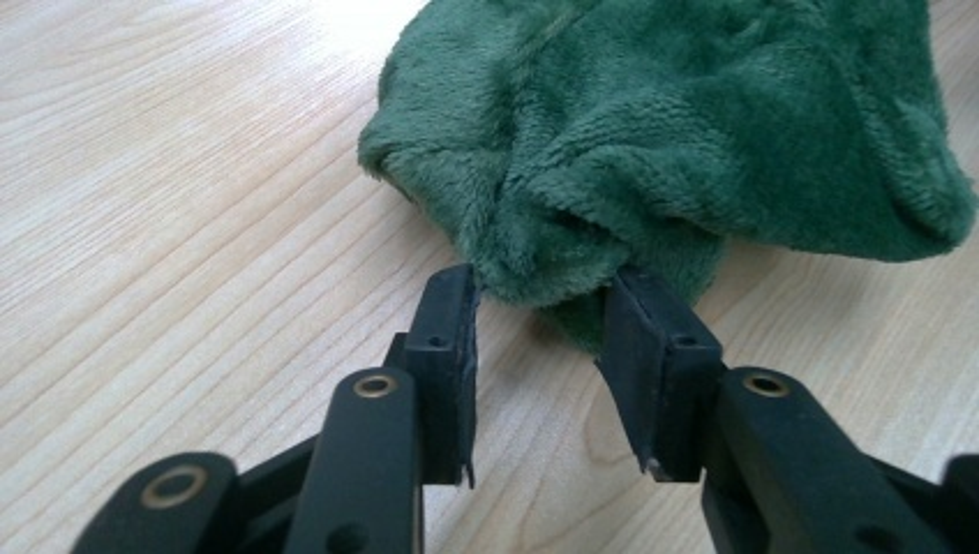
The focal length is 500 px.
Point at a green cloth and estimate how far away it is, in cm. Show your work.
Location: (606, 132)
Edge pixels: (377, 175), (963, 175)
Size in the image = 963 − 377 = 586 px
Actual size ≈ 12.9 cm
Depth = focal length × actual size / size in the image = 500 × 12.9 / 586 = 11.0 cm
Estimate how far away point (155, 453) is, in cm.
12.7
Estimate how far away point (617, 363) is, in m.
0.093
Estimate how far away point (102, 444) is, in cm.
12.8
